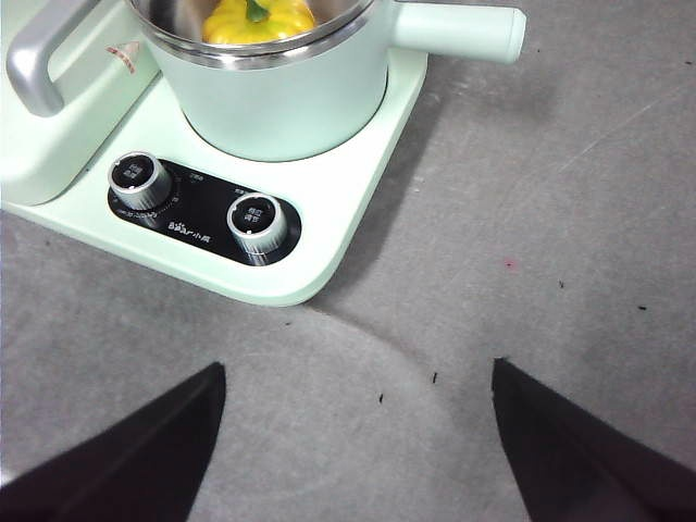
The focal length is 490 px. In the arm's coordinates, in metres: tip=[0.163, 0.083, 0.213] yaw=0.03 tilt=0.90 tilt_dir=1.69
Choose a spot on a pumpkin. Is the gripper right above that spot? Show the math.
Pumpkin: pixel (260, 20)
Where the gripper would land: (392, 474)
Offset right in the picture ≈ -0.073 m
Offset up in the picture ≈ 0.258 m
Picture right, in the arm's axes = (cos(yaw), sin(yaw)) = (cos(0.03), sin(0.03)) = (1.000, 0.030)
Picture up, in the arm's axes = (-sin(yaw), cos(yaw)) = (-0.030, 1.000)
Move = offset right × picture right + offset up × picture up = -0.073 × (1.000, 0.030) + 0.258 × (-0.030, 1.000) = (-0.081, 0.256) m
New position = tip + move = (0.163, 0.083) + (-0.081, 0.256) = (0.082, 0.339) m
Length of the move = √((-0.081)² + 0.256²) = 0.269 m
Lined up (within 0.02 m)? 0.269 ≥ 0.02, so no
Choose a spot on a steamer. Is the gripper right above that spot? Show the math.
Steamer: pixel (284, 103)
Where the gripper would land: (392, 474)
Offset right in the picture ≈ -0.053 m
Offset up in the picture ≈ 0.188 m
Picture right, in the arm's axes = (cos(yaw), sin(yaw)) = (cos(0.03), sin(0.03)) = (1.000, 0.030)
Picture up, in the arm's axes = (-sin(yaw), cos(yaw)) = (-0.030, 1.000)
Move = offset right × picture right + offset up × picture up = -0.053 × (1.000, 0.030) + 0.188 × (-0.030, 1.000) = (-0.059, 0.186) m
New position = tip + move = (0.163, 0.083) + (-0.059, 0.186) = (0.104, 0.269) m
Length of the move = √((-0.059)² + 0.186²) = 0.195 m
Lined up (within 0.02 m)? 0.195 ≥ 0.02, so no
